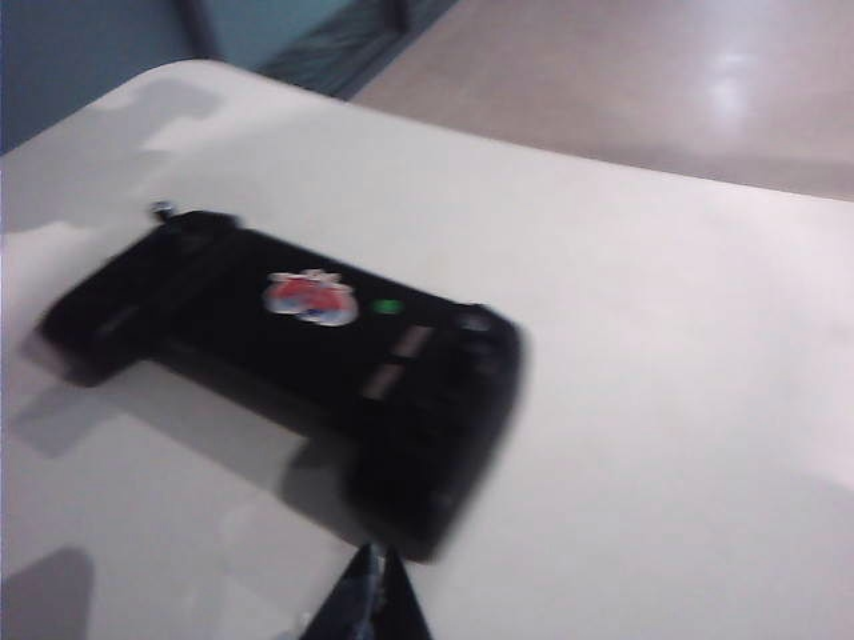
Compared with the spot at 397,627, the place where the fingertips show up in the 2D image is higher.
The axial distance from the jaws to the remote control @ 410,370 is 6 inches.
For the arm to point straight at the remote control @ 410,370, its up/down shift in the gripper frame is 3 inches down.
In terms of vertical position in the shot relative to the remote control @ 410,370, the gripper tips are further down.
